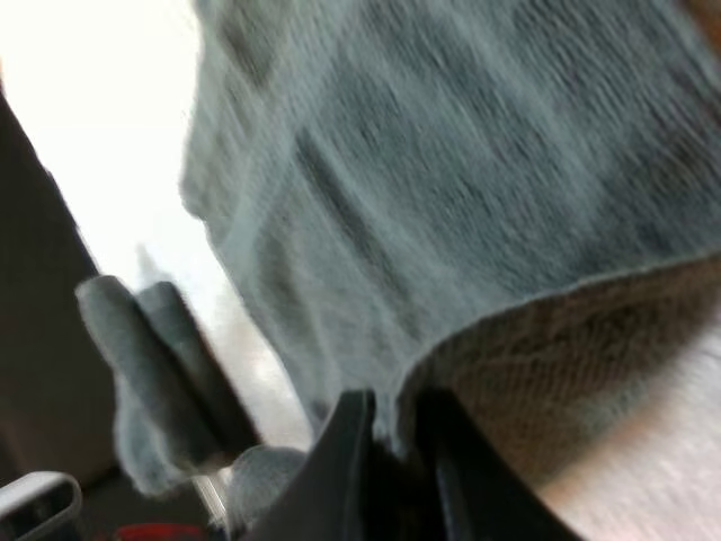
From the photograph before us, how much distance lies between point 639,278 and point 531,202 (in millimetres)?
36

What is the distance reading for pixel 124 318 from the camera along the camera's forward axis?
51.5 centimetres

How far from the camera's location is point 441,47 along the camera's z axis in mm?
184

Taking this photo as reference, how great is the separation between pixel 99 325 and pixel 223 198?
0.692 ft

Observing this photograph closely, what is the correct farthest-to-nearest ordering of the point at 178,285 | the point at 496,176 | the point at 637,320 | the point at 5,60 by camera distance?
the point at 5,60 > the point at 178,285 > the point at 496,176 > the point at 637,320

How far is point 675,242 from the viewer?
151 mm

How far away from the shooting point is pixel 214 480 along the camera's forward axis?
667mm

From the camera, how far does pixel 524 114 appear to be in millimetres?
169

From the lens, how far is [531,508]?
7.3 centimetres

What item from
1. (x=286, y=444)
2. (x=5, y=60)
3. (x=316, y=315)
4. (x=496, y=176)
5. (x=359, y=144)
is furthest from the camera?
(x=5, y=60)

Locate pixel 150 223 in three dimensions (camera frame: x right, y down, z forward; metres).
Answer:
(-0.168, -0.045, 0.532)

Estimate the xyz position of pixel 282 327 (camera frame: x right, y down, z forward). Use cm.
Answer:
(-4.7, 2.5, 37.0)

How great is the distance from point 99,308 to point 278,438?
172 mm

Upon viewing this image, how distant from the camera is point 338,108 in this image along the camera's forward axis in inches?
9.23

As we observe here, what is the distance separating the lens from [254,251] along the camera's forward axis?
0.352m

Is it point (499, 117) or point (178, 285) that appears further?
point (178, 285)

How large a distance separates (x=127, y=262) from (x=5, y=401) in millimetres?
495

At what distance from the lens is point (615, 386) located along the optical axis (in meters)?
0.169

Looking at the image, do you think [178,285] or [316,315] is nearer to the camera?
[316,315]

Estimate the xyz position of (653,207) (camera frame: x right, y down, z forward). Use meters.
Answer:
(0.062, -0.016, 0.151)

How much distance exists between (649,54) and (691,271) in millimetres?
47

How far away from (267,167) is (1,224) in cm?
76.6
